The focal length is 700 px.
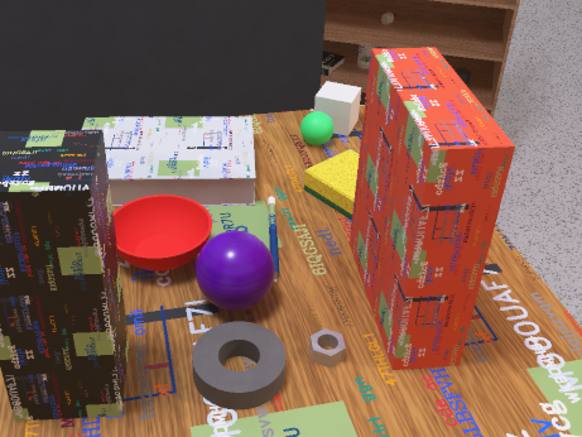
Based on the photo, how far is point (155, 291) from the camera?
24.24 inches

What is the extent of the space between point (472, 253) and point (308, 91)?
84.1 cm

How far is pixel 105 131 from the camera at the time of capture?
76.8 cm

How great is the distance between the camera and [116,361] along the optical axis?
48.8 centimetres

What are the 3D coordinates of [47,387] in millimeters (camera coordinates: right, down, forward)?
(-168, 116, 482)

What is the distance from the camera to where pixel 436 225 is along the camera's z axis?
0.474m

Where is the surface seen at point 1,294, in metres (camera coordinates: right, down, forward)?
(-0.179, 0.047, 0.429)

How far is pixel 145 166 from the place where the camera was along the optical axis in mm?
715

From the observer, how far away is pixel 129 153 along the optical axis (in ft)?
2.408

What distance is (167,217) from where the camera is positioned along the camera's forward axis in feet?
2.221

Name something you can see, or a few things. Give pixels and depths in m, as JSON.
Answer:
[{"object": "nut", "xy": [330, 341], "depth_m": 0.570}, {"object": "bowl", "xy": [160, 231], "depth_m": 0.675}, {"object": "box", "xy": [424, 203], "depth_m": 0.462}, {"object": "pencil", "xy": [273, 235], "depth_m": 0.675}]

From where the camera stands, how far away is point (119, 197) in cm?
70.9

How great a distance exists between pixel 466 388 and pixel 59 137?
35.0 centimetres
